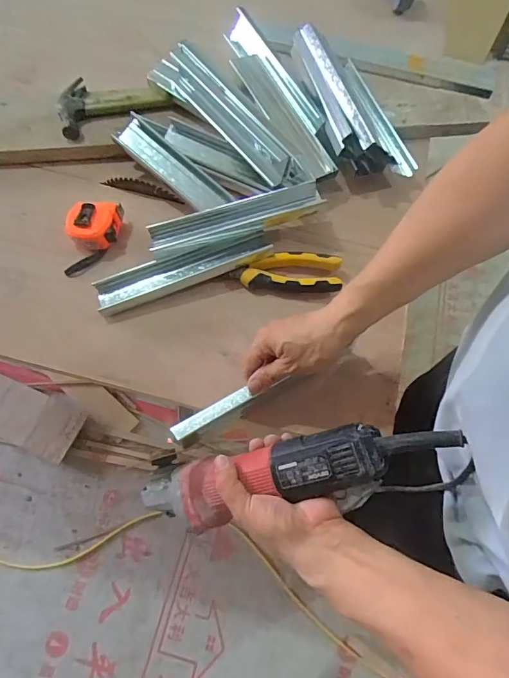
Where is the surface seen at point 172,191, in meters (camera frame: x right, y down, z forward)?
(-0.119, -0.214, 0.621)

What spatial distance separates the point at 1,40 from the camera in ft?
2.404

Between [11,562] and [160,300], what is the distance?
0.970m

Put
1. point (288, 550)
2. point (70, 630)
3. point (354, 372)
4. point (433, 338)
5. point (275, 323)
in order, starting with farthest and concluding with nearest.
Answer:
point (433, 338) > point (70, 630) > point (354, 372) > point (275, 323) > point (288, 550)

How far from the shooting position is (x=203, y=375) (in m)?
0.536

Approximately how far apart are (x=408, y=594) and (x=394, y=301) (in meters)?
0.244

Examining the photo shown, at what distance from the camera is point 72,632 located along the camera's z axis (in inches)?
41.51

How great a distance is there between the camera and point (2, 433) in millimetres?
1186

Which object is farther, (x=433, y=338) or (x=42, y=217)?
(x=433, y=338)

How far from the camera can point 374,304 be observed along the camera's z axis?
0.408m

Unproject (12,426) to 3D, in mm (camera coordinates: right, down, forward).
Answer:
(-674, 244, 1191)

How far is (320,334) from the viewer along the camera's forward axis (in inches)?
16.73

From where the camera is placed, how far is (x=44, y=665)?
1.028m

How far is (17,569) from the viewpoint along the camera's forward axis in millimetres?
1095

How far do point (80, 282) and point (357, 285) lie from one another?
0.369 metres

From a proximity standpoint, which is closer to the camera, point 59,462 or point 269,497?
point 269,497

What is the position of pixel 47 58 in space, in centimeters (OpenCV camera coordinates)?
(-35.4, -48.2, 73.2)

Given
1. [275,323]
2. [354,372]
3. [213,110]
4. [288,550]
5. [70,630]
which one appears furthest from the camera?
[70,630]

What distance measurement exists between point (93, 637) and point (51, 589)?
0.516 ft

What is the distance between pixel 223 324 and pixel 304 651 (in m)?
0.941

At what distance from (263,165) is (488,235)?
34.9cm

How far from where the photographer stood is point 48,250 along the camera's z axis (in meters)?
0.589

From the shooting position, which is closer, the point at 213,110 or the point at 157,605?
the point at 213,110
